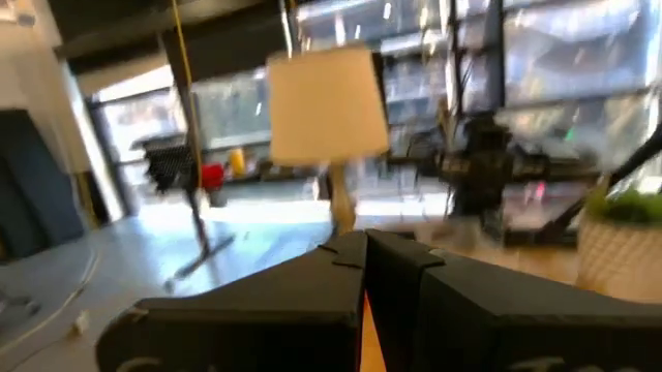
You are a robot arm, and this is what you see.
Question: Tell me how far it is between the spot at pixel column 630, row 71 and the spot at pixel column 55, row 347. [m] Number only.
Answer: 4.45

Question: how much behind the spot at pixel column 79, row 300 is the spot at pixel column 124, row 109
[m] Number only.
Answer: 1.39

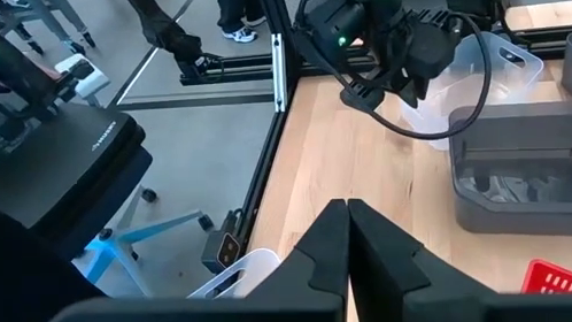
Question: Tell me how far it is between the spot at pixel column 222, row 178 and the spot at pixel column 376, row 246. [m] Number only.
Answer: 1.94

Question: how much behind the spot at pixel column 376, row 246 is the spot at pixel column 171, row 127
[m] Number only.
Answer: 2.36

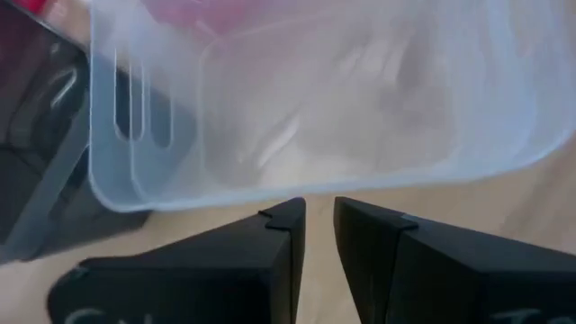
Question: Tell me how far it is between the spot at pixel column 219, row 186 and the spot at pixel column 493, row 131. [m] Number only.
Answer: 0.20

